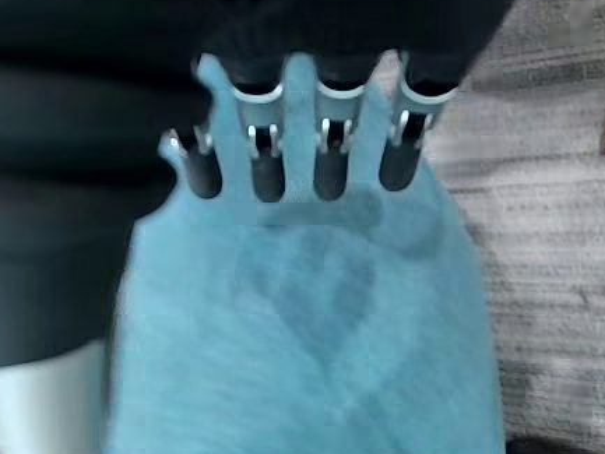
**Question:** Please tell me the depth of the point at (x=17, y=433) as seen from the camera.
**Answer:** 6.1 centimeters.

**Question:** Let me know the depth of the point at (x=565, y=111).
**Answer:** 52.8 centimeters.

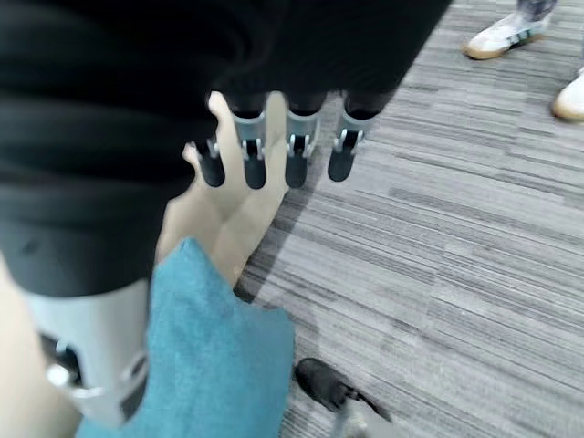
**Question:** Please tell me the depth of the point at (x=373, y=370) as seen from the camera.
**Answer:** 53.8 centimeters.

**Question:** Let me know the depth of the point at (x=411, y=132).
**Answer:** 78.2 centimeters.

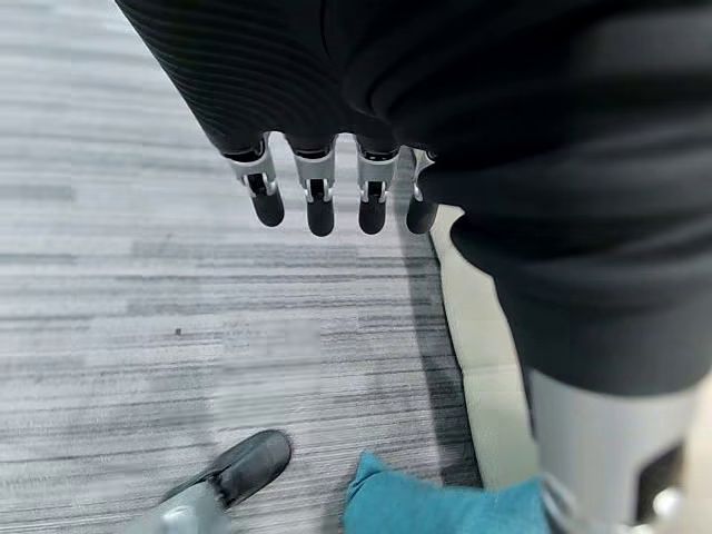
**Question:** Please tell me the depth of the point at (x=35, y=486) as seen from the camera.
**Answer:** 44.9 centimeters.

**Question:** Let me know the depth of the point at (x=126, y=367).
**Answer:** 52.4 centimeters.

